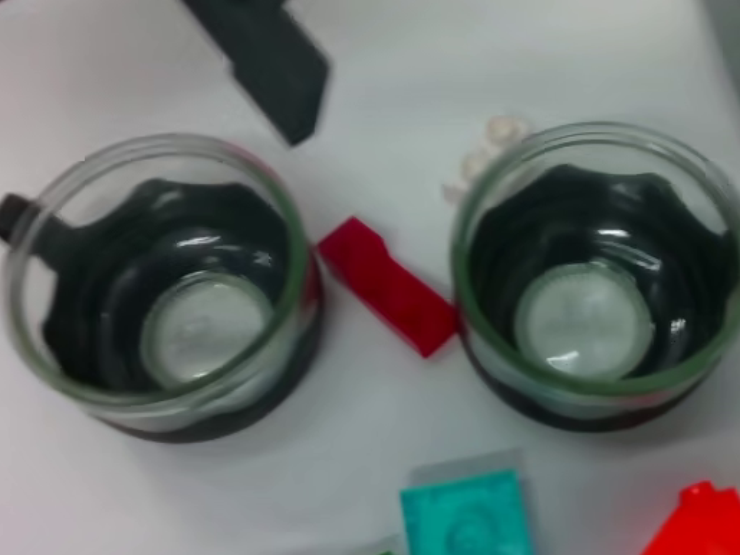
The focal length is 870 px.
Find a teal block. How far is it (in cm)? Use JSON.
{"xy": [470, 544], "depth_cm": 23.5}
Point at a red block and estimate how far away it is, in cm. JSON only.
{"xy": [709, 544], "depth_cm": 22.6}
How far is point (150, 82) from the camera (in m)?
0.307
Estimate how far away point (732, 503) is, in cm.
23.0
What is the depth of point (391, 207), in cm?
28.4
